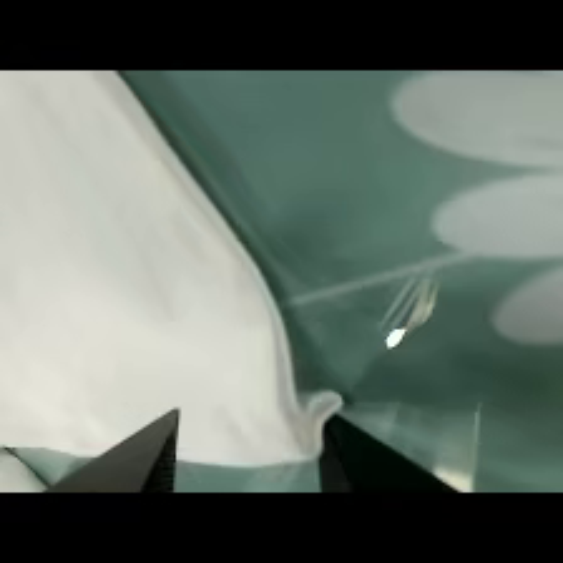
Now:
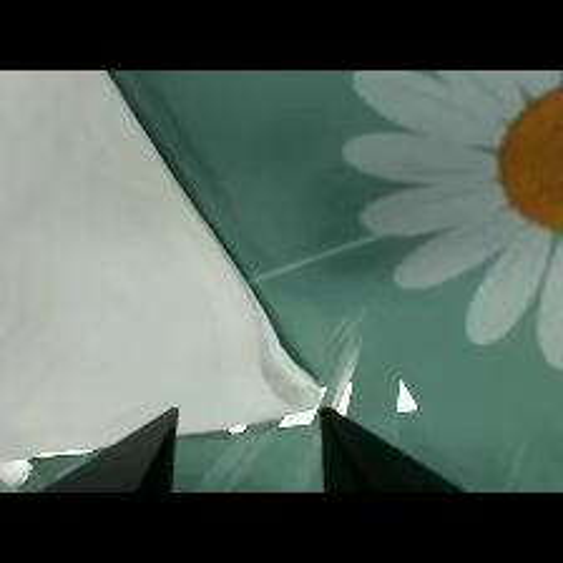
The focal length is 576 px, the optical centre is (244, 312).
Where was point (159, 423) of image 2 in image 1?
on the gripper
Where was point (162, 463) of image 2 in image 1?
on the gripper
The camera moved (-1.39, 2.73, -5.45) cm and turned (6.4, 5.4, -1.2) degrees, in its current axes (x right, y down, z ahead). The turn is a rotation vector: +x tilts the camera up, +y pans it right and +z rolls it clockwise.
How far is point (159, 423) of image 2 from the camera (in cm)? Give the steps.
Match in image 1: it moves with the camera, so can't triangulate
Estimated depth ≈ 17.8 cm
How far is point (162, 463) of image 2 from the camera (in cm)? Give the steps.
Match in image 1: it moves with the camera, so can't triangulate
Estimated depth ≈ 16.9 cm
